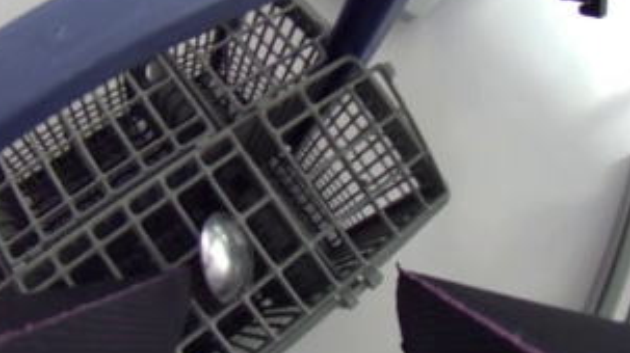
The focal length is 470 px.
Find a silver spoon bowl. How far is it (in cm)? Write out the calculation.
Position in the image: (223, 252)
Opposite edges: (217, 215), (235, 302)
Size in pixels = √((235 - 217)² + (302 - 215)²) = 89 px
Real size ≈ 2.7 cm
Distance = focal length × real size / size in pixels = 470 × 2.7 / 89 = 14.3 cm
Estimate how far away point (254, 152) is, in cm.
17.3
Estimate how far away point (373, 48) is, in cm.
18.0
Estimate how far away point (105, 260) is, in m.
0.138
